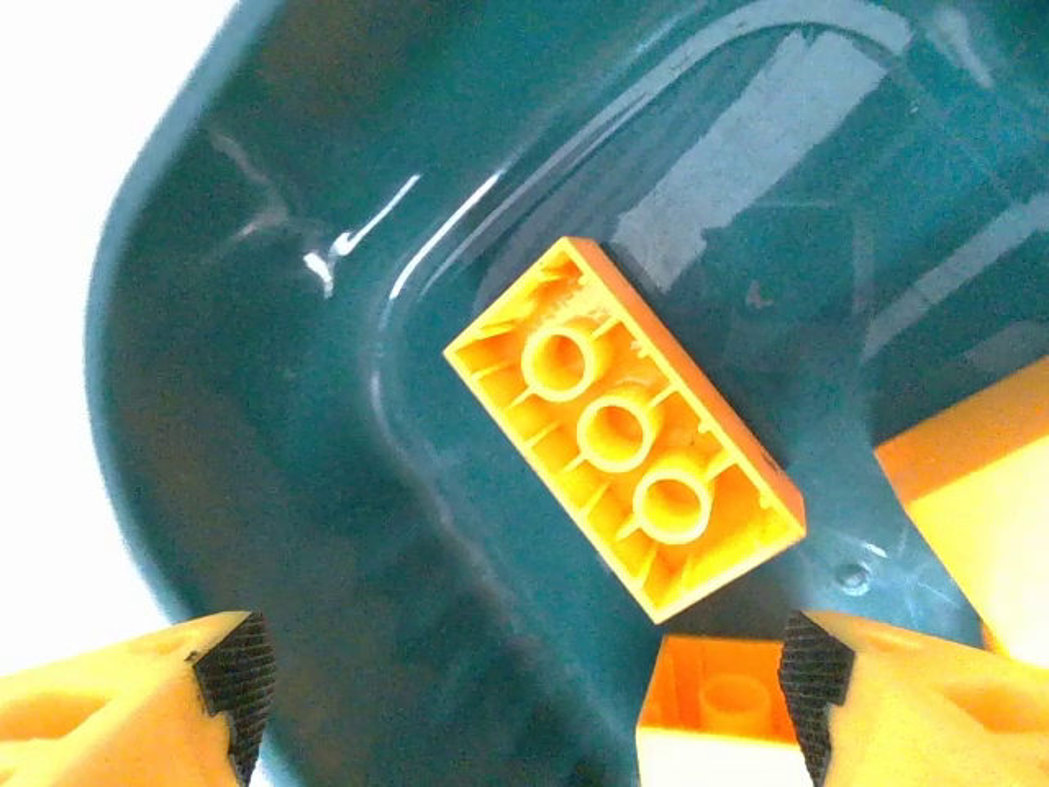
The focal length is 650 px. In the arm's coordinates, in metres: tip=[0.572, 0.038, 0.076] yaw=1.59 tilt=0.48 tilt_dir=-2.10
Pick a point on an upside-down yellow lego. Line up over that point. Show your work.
Upside-down yellow lego: pixel (623, 430)
Spot straight below the gripper: (594, 558)
Error right in the image ≈ 0.003 m
Error up in the image ≈ 0.023 m
Image right, in the arm's axes = (cos(yaw), sin(yaw)) = (cos(1.59), sin(1.59)) = (-0.019, 1.000)
Image up, in the arm's axes = (-sin(yaw), cos(yaw)) = (-1.000, -0.019)
Move = error right × image right + error up × image up = 0.003 × (-0.019, 1.000) + 0.023 × (-1.000, -0.019) = (-0.023, 0.003) m
Target = tip + move = (0.572, 0.038) + (-0.023, 0.003) = (0.549, 0.041) m
Distance to move = √((-0.023)² + 0.003²) = 0.023 m
Already lined up (within 0.02 m)? 0.023 ≥ 0.02, so no
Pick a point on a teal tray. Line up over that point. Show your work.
Teal tray: pixel (246, 328)
Spot straight below the gripper: (594, 558)
Error right in the image ≈ -0.057 m
Error up in the image ≈ 0.043 m
Image right, in the arm's axes = (cos(yaw), sin(yaw)) = (cos(1.59), sin(1.59)) = (-0.019, 1.000)
Image up, in the arm's axes = (-sin(yaw), cos(yaw)) = (-1.000, -0.019)
Move = error right × image right + error up × image up = -0.057 × (-0.019, 1.000) + 0.043 × (-1.000, -0.019) = (-0.042, -0.058) m
Target = tip + move = (0.572, 0.038) + (-0.042, -0.058) = (0.530, -0.020) m
Distance to move = √((-0.042)² + (-0.058)²) = 0.072 m
Already lined up (within 0.02 m)? 0.072 ≥ 0.02, so no
